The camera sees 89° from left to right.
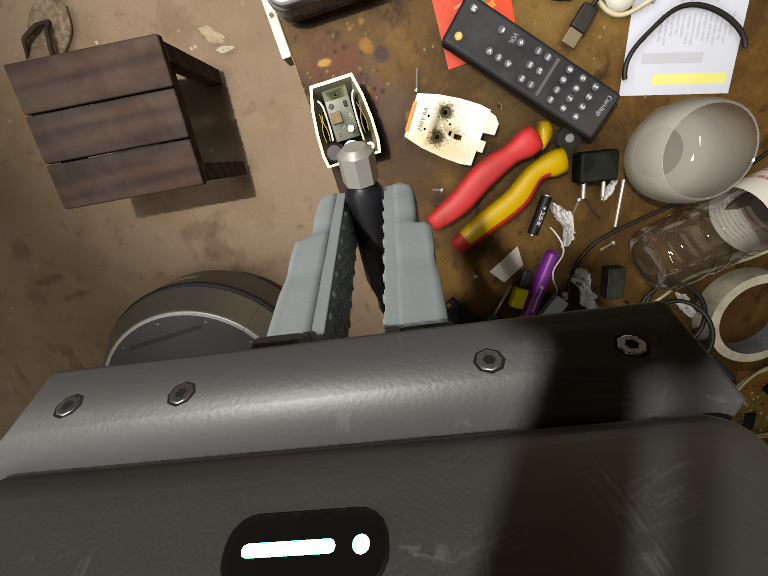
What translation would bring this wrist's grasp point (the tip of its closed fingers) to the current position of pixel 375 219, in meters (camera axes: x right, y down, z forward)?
(0.002, 0.004, -0.010)

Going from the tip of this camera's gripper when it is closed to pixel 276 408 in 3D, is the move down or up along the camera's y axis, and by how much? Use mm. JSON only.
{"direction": "down", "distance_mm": 47}

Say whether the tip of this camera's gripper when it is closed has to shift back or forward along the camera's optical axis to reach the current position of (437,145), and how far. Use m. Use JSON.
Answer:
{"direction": "forward", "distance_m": 0.199}

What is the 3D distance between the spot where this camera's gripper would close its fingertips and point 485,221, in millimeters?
238

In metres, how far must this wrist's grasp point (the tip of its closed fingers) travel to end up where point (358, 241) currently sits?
0.01

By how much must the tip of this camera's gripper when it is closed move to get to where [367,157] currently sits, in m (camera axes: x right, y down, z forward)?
(0.000, -0.013, -0.025)

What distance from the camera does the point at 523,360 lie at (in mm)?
59

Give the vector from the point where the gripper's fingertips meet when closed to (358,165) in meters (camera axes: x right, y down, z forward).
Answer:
(-0.003, -0.010, -0.025)

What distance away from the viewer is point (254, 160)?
1.05m

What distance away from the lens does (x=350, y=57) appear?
336mm

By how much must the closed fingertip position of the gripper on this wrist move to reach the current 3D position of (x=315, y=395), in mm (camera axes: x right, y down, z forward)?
(-5, 45, -89)

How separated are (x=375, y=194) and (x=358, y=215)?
0.40 inches

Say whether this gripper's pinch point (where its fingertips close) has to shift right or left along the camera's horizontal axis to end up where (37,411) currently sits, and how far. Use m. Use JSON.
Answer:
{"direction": "left", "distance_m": 0.054}

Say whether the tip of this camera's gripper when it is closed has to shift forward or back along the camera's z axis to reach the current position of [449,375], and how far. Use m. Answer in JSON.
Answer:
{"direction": "back", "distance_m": 0.091}

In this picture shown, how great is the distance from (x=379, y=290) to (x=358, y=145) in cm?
6.1

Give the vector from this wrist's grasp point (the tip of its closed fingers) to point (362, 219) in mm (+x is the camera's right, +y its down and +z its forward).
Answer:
(-2, 5, -10)

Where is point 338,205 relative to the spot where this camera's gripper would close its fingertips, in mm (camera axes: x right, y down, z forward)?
(-10, 0, -13)

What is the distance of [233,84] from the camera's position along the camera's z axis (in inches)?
38.96

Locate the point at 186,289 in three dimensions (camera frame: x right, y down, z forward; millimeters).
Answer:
(-480, 4, 955)
